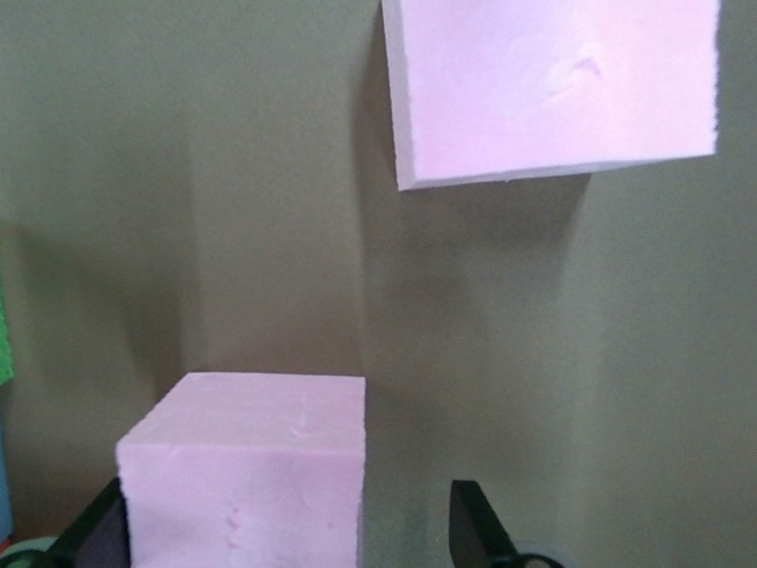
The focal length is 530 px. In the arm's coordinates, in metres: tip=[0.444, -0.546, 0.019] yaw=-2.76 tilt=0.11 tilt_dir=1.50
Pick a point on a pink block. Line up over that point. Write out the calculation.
Pink block: at (241, 471)
Going straight down, the gripper lands at: (295, 509)
Error right in the image ≈ -0.010 m
Error up in the image ≈ 0.030 m
Image right, in the arm's axes = (cos(yaw), sin(yaw)) = (cos(-2.76), sin(-2.76)) = (-0.928, -0.372)
Image up, in the arm's axes = (-sin(yaw), cos(yaw)) = (0.372, -0.928)
Move = error right × image right + error up × image up = -0.010 × (-0.928, -0.372) + 0.030 × (0.372, -0.928) = (0.020, -0.024) m
Goal = tip + move = (0.444, -0.546) + (0.020, -0.024) = (0.464, -0.570) m
Length of the move = √(0.020² + (-0.024)²) = 0.031 m
Lined up before the move (within 0.02 m)? 0.031 ≥ 0.02, so no
